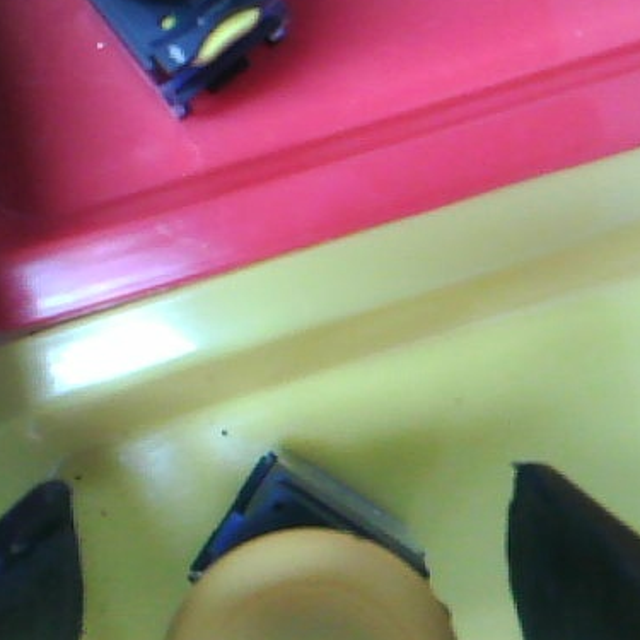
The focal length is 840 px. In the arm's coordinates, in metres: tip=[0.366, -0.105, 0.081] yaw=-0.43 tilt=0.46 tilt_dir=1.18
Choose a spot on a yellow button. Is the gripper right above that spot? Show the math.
Yellow button: pixel (309, 637)
Going straight down, the gripper lands at: (308, 540)
Offset right in the picture ≈ 0.000 m
Offset up in the picture ≈ -0.009 m
Picture right, in the arm's axes = (cos(yaw), sin(yaw)) = (cos(-0.43), sin(-0.43)) = (0.909, -0.417)
Picture up, in the arm's axes = (-sin(yaw), cos(yaw)) = (0.417, 0.909)
Move = offset right × picture right + offset up × picture up = 0.000 × (0.909, -0.417) + (-0.009) × (0.417, 0.909) = (-0.004, -0.008) m
Target = tip + move = (0.366, -0.105) + (-0.004, -0.008) = (0.362, -0.113) m
Length of the move = √((-0.004)² + (-0.008)²) = 0.009 m
Lined up (within 0.02 m)? 0.009 < 0.02, so yes
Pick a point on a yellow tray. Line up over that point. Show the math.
Yellow tray: pixel (620, 321)
Going straight down, the gripper lands at: (308, 540)
Offset right in the picture ≈ 0.068 m
Offset up in the picture ≈ 0.036 m
Picture right, in the arm's axes = (cos(yaw), sin(yaw)) = (cos(-0.43), sin(-0.43)) = (0.909, -0.417)
Picture up, in the arm's axes = (-sin(yaw), cos(yaw)) = (0.417, 0.909)
Move = offset right × picture right + offset up × picture up = 0.068 × (0.909, -0.417) + 0.036 × (0.417, 0.909) = (0.077, 0.004) m
Target = tip + move = (0.366, -0.105) + (0.077, 0.004) = (0.443, -0.101) m
Length of the move = √(0.077² + 0.004²) = 0.077 m
Lined up before moving (within 0.02 m)? 0.077 ≥ 0.02, so no
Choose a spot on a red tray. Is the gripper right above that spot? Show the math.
Red tray: pixel (465, 57)
Going straight down, the gripper lands at: (308, 540)
Offset right in the picture ≈ 0.036 m
Offset up in the picture ≈ 0.095 m
Picture right, in the arm's axes = (cos(yaw), sin(yaw)) = (cos(-0.43), sin(-0.43)) = (0.909, -0.417)
Picture up, in the arm's axes = (-sin(yaw), cos(yaw)) = (0.417, 0.909)
Move = offset right × picture right + offset up × picture up = 0.036 × (0.909, -0.417) + 0.095 × (0.417, 0.909) = (0.072, 0.071) m
Target = tip + move = (0.366, -0.105) + (0.072, 0.071) = (0.438, -0.034) m
Length of the move = √(0.072² + 0.071²) = 0.101 m
Lined up (within 0.02 m)? 0.101 ≥ 0.02, so no
